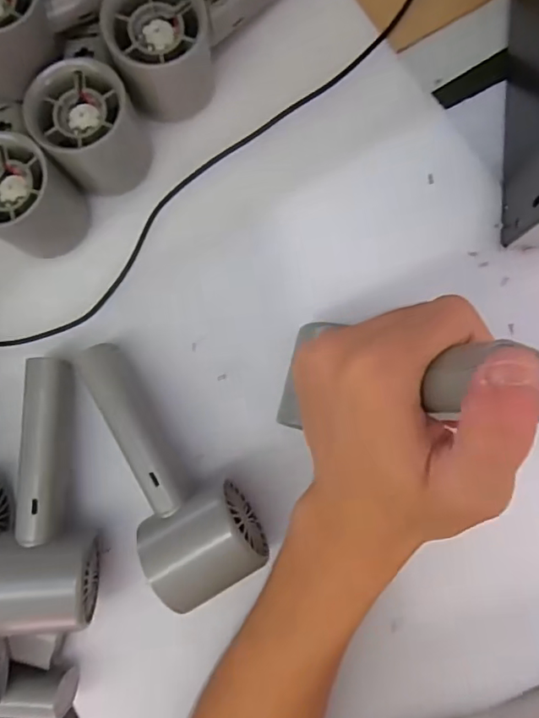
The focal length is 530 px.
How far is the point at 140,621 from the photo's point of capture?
0.376 m

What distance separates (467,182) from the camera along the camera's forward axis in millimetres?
312

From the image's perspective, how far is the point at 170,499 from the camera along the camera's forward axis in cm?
29.9

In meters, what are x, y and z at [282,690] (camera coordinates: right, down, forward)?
(0.006, 0.157, 0.249)

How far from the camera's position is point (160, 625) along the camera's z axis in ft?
1.252

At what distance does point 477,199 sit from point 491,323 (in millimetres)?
74

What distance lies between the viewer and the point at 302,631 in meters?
0.242

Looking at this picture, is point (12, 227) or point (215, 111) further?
point (215, 111)

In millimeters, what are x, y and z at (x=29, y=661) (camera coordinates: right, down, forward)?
(-146, 185, 321)

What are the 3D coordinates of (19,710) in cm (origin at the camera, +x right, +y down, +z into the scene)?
(-14.5, 20.5, 30.7)

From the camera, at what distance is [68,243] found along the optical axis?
32.9 cm

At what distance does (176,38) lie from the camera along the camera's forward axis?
0.295 metres

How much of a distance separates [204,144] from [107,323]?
131 mm

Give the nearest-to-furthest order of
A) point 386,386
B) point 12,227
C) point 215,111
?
1. point 386,386
2. point 12,227
3. point 215,111

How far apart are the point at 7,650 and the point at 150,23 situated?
379 mm

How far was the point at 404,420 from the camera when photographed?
0.595ft

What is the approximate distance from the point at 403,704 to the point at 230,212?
12.31 inches

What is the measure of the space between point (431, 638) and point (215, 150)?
32.9 centimetres

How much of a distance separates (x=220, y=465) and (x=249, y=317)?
0.094m

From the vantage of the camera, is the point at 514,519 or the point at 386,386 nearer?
the point at 386,386

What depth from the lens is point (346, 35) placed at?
329mm

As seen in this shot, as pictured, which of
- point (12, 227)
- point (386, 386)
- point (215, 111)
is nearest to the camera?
point (386, 386)
